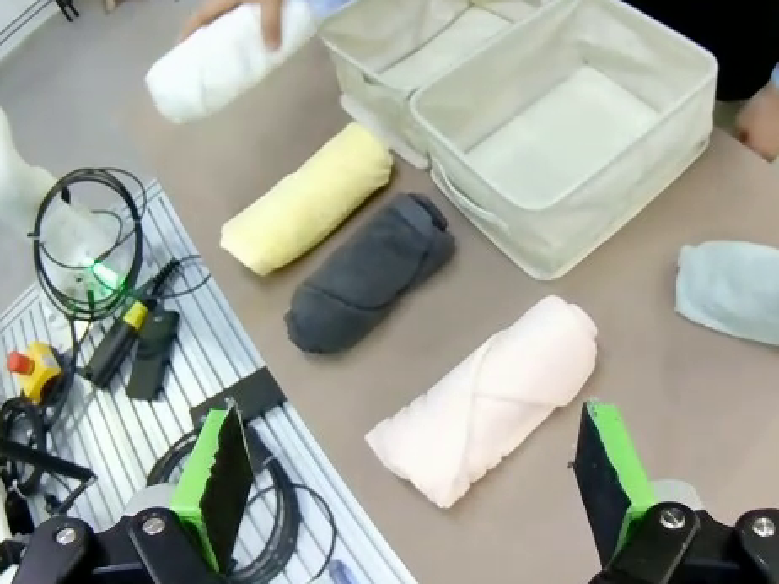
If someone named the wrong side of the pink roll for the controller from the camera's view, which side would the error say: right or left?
right

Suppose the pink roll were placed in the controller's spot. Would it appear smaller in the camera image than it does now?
yes

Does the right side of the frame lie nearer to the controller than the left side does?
no

